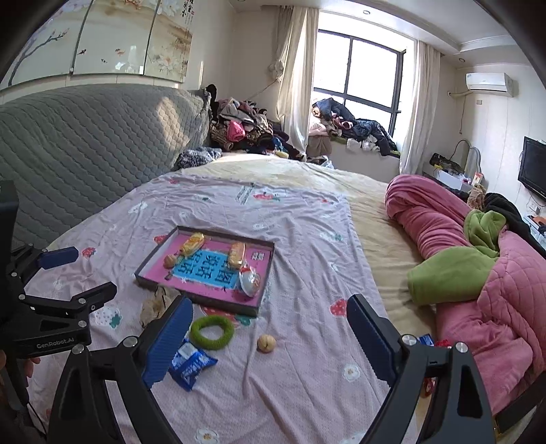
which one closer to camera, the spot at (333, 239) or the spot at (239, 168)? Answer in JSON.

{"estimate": "spot at (333, 239)"}

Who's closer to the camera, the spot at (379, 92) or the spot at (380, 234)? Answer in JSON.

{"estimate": "spot at (380, 234)"}

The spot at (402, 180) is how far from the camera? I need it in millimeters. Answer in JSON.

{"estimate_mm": 789}

